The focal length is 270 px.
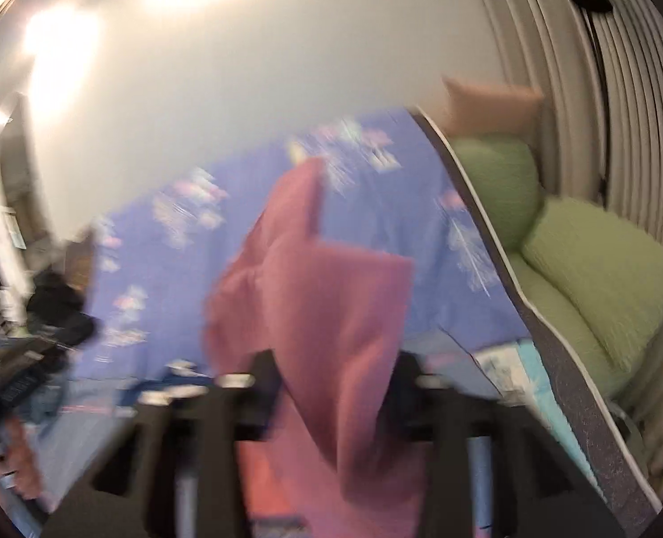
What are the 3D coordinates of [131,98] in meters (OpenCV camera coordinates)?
(-0.946, -0.793, 0.836)

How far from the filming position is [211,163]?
99.5 centimetres

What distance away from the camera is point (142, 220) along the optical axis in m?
0.952

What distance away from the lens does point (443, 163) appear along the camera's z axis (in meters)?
0.780

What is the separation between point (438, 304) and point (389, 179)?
41.0 centimetres

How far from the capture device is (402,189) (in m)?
0.773

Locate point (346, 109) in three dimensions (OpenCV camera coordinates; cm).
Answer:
(5.7, -61.3, 92.4)

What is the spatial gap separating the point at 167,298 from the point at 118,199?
2.430ft

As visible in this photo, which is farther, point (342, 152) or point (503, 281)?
point (342, 152)

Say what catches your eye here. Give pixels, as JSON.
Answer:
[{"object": "pink garment", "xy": [328, 298]}, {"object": "ribbed curtain", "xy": [633, 104]}]

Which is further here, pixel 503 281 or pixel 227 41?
pixel 227 41

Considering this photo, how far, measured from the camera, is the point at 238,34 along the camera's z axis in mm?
765

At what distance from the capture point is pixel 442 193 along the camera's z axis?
744mm

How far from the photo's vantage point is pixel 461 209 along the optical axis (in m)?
0.715

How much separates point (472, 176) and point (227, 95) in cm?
97.4

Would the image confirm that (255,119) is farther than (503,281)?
Yes

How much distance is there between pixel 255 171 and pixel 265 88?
35.8 cm

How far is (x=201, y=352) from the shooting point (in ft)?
1.969
